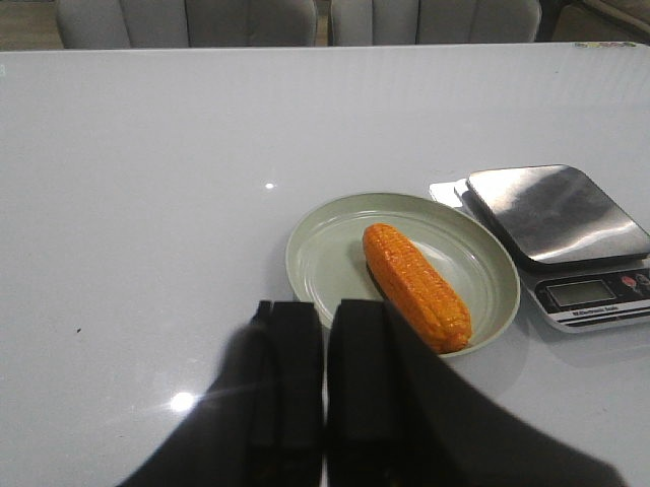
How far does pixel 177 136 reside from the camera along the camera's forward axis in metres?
0.60

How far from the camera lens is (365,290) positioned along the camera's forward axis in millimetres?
423

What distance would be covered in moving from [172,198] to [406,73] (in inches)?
18.38

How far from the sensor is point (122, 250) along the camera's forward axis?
44.5 centimetres

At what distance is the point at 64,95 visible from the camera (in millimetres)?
657

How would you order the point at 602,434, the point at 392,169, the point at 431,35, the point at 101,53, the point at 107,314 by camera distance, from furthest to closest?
the point at 431,35
the point at 101,53
the point at 392,169
the point at 107,314
the point at 602,434

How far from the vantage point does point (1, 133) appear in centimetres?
57.6

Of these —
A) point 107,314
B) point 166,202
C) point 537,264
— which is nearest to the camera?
point 107,314

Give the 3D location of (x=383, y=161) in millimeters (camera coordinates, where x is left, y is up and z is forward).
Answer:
(-69, 71, 595)

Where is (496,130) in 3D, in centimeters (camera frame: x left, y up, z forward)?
(-23.1, 12.3, 67.8)

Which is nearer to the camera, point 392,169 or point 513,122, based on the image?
point 392,169

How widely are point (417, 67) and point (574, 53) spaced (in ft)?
1.10

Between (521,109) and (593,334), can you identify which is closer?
(593,334)

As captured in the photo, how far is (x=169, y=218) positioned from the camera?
0.48 m

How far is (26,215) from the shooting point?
47.1cm

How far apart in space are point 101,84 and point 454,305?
0.57 metres

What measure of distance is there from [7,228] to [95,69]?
35.7 centimetres

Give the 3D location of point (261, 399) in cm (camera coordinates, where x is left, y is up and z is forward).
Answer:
(1.1, -2.9, 8.2)

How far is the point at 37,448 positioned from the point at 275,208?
11.10 inches

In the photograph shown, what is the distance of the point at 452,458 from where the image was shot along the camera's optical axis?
63mm

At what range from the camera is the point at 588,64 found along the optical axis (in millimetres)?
898
